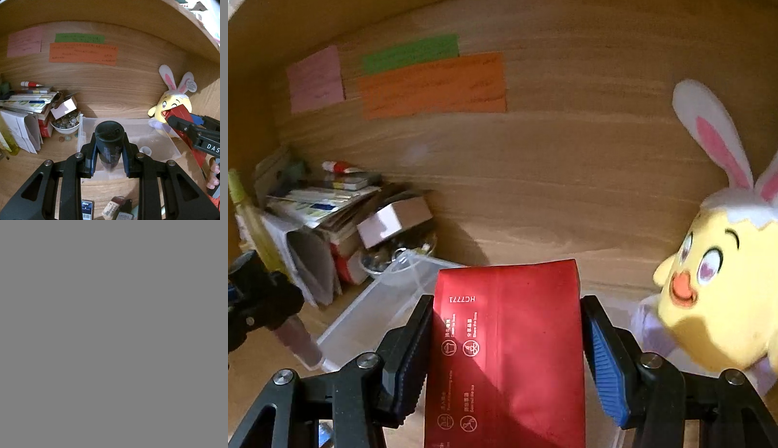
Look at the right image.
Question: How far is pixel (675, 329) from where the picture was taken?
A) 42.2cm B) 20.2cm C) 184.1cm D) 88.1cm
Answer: B) 20.2cm

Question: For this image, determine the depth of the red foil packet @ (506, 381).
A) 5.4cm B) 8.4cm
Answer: B) 8.4cm

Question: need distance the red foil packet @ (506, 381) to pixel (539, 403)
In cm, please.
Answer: 1.3cm.

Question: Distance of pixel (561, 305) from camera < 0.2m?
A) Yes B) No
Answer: A) Yes

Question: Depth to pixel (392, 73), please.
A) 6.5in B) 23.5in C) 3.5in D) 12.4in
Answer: D) 12.4in

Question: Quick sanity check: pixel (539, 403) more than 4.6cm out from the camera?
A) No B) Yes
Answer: B) Yes

